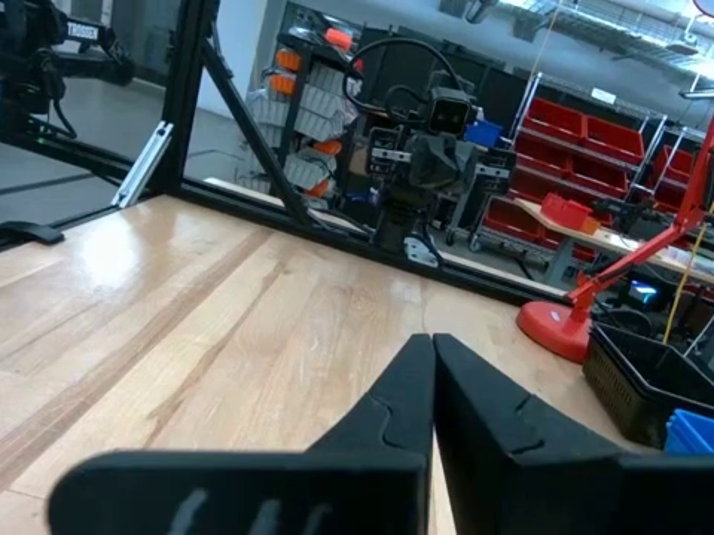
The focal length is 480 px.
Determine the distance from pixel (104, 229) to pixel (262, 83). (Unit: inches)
~89.0in

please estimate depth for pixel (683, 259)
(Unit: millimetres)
It's 2416mm away.

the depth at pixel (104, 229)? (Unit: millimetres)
It's 570mm away.

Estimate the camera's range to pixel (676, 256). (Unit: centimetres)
That's 248.2cm.

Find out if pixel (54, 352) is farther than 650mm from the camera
no

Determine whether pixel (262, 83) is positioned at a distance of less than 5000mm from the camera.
yes

